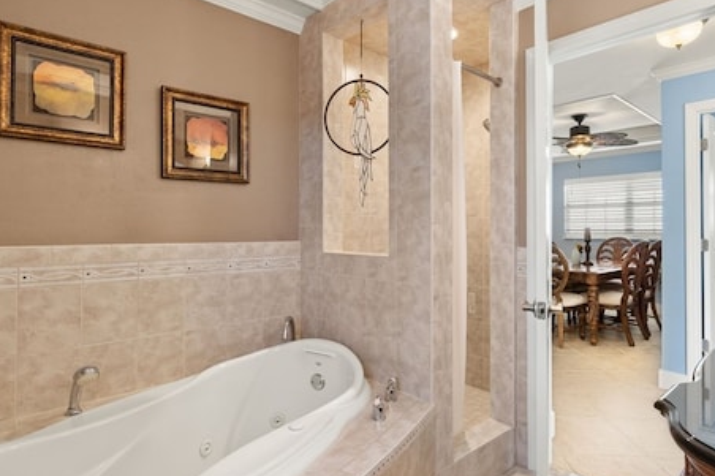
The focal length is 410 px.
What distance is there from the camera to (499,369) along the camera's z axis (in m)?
2.20

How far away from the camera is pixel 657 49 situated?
9.02ft

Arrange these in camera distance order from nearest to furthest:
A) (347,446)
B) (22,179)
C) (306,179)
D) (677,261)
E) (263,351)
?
1. (347,446)
2. (22,179)
3. (263,351)
4. (306,179)
5. (677,261)

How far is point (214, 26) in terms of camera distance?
7.25ft

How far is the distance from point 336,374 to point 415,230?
810 millimetres

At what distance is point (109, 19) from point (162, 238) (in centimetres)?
102

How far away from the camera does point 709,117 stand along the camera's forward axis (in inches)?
115

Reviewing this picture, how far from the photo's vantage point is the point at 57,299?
70.2 inches

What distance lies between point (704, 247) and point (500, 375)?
212 centimetres

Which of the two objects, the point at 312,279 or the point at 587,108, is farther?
the point at 587,108

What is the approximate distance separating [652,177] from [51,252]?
7180mm

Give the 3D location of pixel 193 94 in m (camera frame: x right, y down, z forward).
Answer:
(-0.84, -0.75, 2.14)

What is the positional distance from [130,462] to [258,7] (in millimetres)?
2290

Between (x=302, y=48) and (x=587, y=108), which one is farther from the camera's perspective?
(x=587, y=108)

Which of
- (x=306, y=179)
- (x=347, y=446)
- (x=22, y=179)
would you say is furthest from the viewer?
(x=306, y=179)

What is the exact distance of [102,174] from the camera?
1.90 m

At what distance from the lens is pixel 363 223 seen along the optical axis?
2.82m

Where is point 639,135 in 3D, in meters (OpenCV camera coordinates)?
(3.84, -1.40, 5.34)

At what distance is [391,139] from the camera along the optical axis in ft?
6.43

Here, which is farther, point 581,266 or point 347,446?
point 581,266

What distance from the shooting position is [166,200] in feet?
6.86

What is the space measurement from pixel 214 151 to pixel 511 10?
1.78 m

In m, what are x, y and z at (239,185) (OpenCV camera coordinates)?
(-0.66, -0.30, 2.35)
